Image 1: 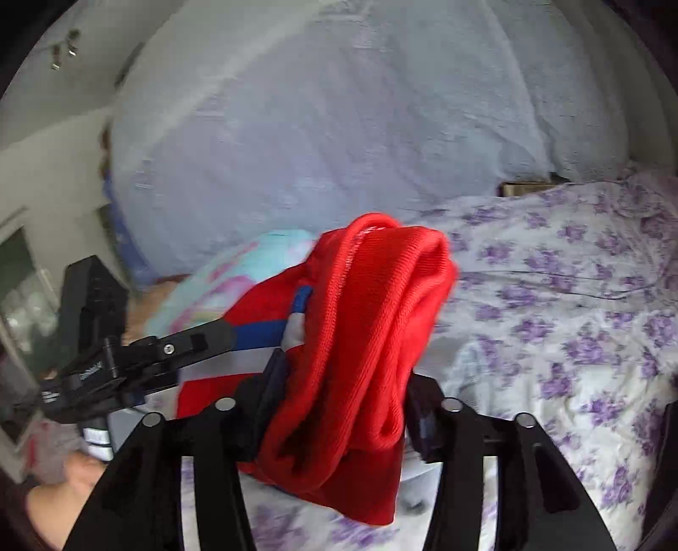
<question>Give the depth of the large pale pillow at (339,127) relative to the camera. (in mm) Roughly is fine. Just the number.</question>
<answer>441</answer>
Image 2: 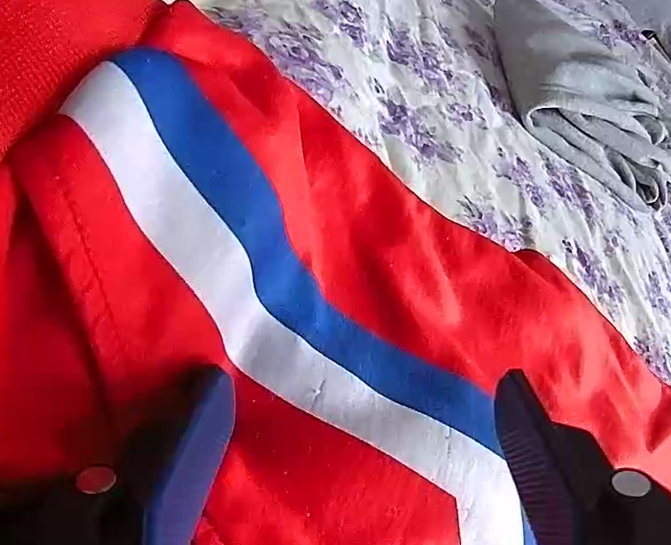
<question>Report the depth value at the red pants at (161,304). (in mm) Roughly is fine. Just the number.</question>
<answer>104</answer>
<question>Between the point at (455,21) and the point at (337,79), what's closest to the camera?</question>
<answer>point at (337,79)</answer>
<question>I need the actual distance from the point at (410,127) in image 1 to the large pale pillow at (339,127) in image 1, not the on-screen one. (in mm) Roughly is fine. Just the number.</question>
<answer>141</answer>
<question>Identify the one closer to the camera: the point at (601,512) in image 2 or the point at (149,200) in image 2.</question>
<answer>point at (601,512) in image 2</answer>
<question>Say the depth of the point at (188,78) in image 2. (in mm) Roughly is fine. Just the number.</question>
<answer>112</answer>
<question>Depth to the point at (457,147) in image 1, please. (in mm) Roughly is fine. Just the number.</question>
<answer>367</answer>
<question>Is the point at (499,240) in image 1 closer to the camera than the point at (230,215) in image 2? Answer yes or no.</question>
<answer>No.</answer>
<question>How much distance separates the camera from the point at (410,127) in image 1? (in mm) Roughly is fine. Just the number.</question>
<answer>382</answer>
